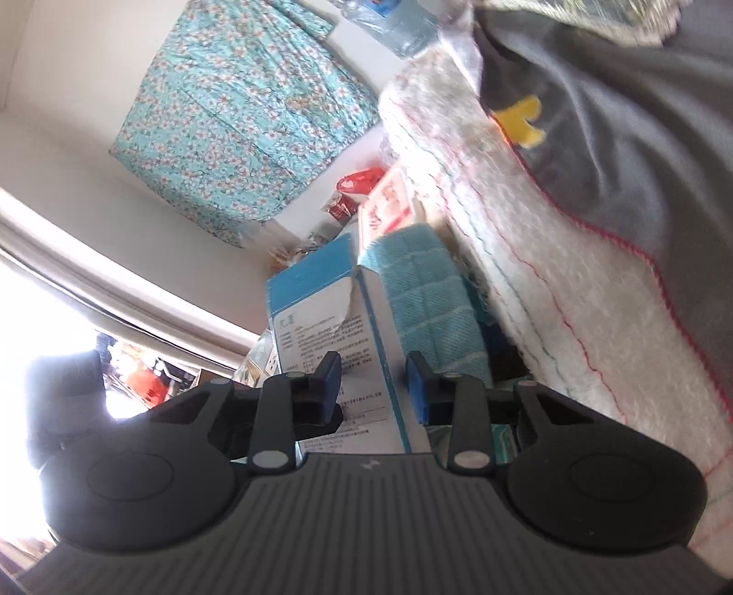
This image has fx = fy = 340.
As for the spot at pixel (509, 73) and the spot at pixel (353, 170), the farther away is the spot at pixel (353, 170).
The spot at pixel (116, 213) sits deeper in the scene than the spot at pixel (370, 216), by 120 centimeters.
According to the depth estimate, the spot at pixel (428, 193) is 21 centimeters from the camera.
